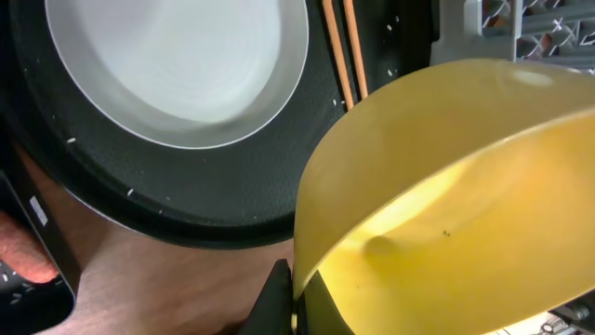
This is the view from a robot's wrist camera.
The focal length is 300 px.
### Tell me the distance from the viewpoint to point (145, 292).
0.304 m

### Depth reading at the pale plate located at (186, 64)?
0.252 m

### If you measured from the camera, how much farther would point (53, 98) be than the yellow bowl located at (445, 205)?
0.090 m

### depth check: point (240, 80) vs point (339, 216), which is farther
point (240, 80)

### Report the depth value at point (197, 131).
0.269 m

